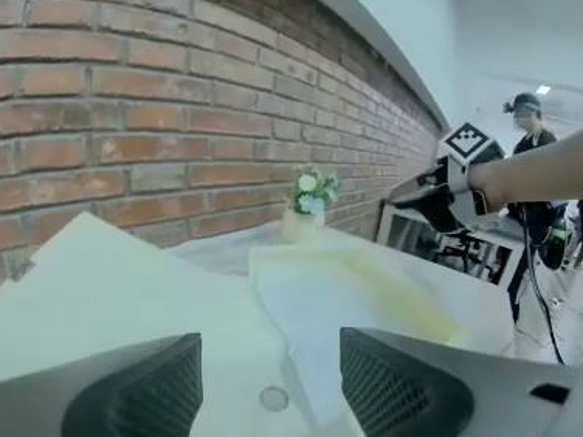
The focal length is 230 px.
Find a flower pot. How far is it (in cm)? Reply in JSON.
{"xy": [300, 227], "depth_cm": 55.8}
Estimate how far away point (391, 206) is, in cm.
124.1
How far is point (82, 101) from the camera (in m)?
0.305
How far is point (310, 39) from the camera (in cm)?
59.6
